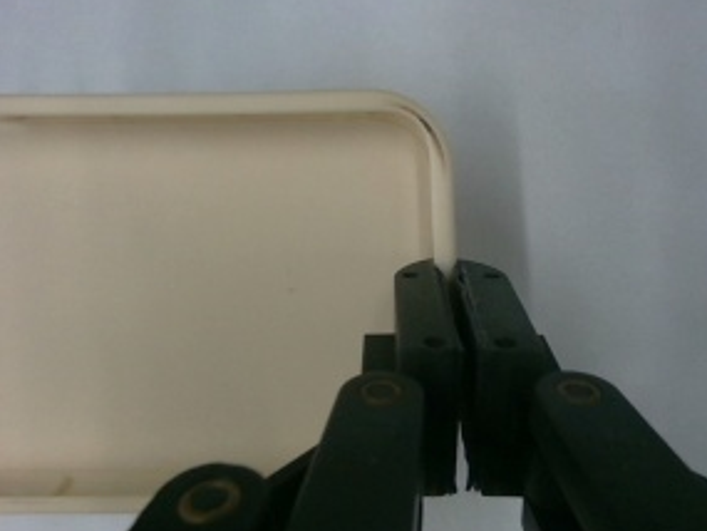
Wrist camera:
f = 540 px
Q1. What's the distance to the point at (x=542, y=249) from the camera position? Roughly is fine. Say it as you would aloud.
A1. Thirteen centimetres.

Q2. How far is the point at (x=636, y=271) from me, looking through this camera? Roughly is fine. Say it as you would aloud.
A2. Twelve centimetres.

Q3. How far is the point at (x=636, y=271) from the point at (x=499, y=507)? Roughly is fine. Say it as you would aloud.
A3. Seven centimetres.

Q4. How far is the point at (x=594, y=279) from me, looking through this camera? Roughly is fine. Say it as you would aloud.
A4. Thirteen centimetres.

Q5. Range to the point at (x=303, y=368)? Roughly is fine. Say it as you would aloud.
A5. Eleven centimetres.

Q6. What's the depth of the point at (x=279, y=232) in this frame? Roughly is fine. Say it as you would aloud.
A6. Eleven centimetres.

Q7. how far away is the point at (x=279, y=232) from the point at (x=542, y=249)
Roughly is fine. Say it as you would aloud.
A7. Six centimetres.

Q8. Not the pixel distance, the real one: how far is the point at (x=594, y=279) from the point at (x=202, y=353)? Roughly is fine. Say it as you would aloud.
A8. Nine centimetres.

